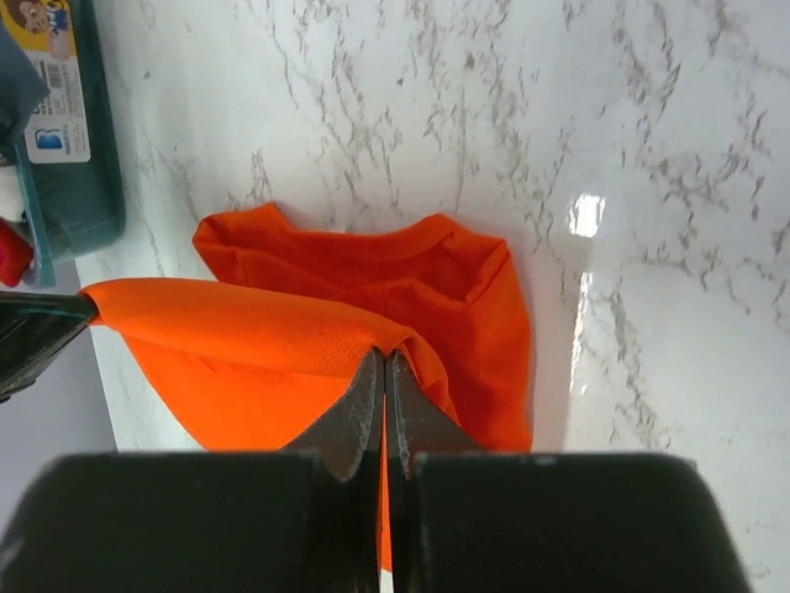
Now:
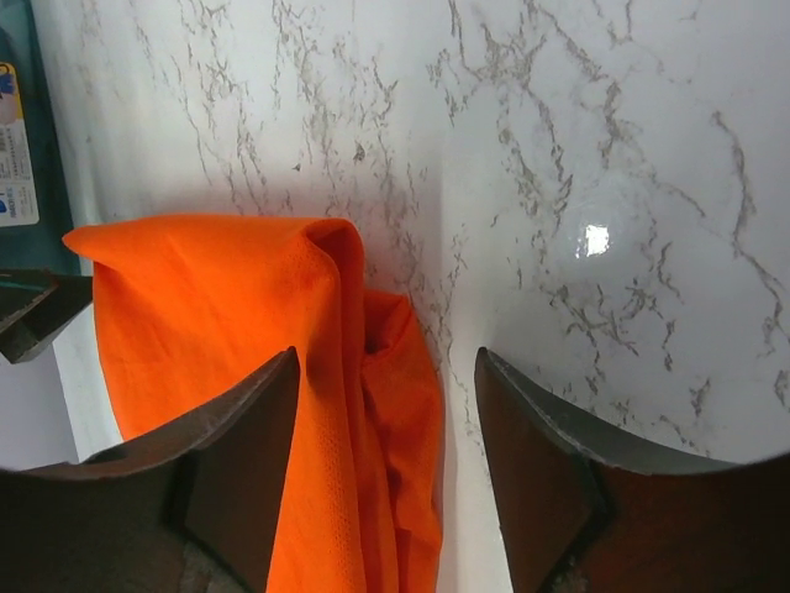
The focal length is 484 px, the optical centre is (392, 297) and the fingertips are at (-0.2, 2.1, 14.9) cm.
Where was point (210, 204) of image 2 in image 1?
[296, 126]
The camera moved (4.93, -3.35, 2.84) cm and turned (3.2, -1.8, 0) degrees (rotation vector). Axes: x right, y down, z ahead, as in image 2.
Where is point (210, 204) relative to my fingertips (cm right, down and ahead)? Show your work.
Match in image 1: (296, 126)
Lens distortion: small
Corrected for the turn = (296, 126) rotated by (-3.2, 1.8, 0) degrees = (313, 157)
Parallax in x = 313 - 210 = 103 px
Pixels from centre = 313 - 392 = -79 px
Depth = (focal length * move right - pixels from centre * move ahead) / parallax = (484 * 4.93 - (-79) * 2.84) / 103 = (2386.12 - (-224.36)) / 103 = 2610.48 / 103 = 25.3 cm
Right of the camera = (x - centre x) * depth / focal length = (210 - 392) * 25.3 / 484 = -9.5 cm
Down from the camera = (y - centre y) * depth / focal length = (204 - 297) * 25.3 / 484 = -4.9 cm
From the fingertips = (right, down, depth) - fingertips = (-9.5, -4.9, 25.3) - (-0.2, 2.1, 14.9) = (-9.3, -7.0, 10.4) cm
Between the fingers? no
